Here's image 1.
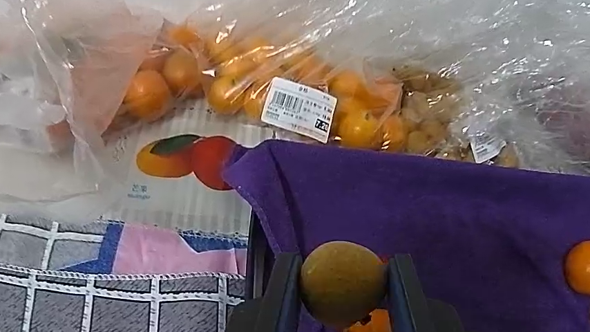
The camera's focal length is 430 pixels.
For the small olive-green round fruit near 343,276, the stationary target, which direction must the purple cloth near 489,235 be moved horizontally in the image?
Left.
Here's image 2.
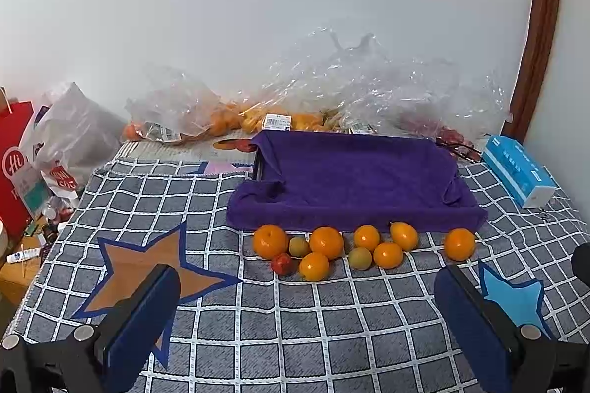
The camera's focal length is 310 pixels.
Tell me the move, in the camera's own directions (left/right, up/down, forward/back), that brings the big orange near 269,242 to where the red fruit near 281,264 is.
0.6 inches right, 0.8 inches down, 0.6 inches back.
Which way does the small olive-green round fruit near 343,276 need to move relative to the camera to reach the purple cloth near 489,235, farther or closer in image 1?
Farther.
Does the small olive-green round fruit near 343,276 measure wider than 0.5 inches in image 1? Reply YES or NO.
YES.
